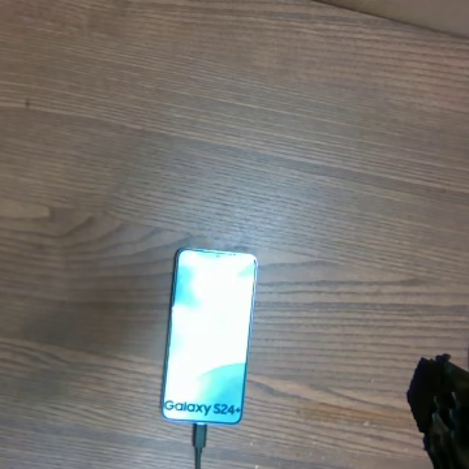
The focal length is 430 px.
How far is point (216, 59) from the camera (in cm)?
41.1
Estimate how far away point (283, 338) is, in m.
0.405
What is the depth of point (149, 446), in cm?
38.9
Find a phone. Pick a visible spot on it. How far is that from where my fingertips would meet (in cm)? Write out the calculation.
Where the fingertips would meet: at (188, 385), depth ≈ 9.5 cm
Phone: at (214, 280), depth ≈ 39.2 cm
Forward = object depth − fingertip depth = 39.2 − 9.5 = 29.7 cm
Right of the fingertips ≈ 2.1 cm
Down from the fingertips ≈ 0.8 cm
Straight-line distance = √(forward² + right² + down²) = √(29.7² + 2.1² + 0.8²) = 29.8 cm
